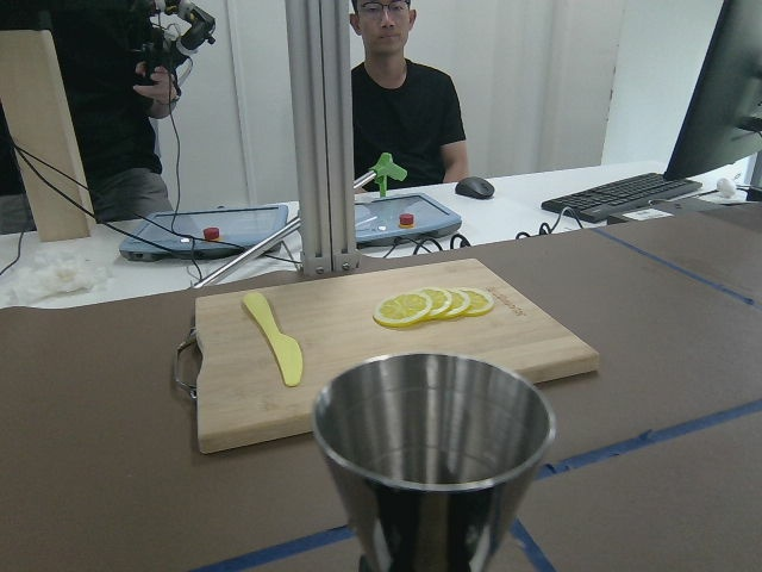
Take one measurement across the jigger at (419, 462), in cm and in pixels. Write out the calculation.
Real size ≈ 4.0 cm
Edge pixels: (326, 462), (538, 462)
Size in pixels = 538 - 326 = 212 px
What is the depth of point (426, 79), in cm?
175.5
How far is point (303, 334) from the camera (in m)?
0.509
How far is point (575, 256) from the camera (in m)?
0.720
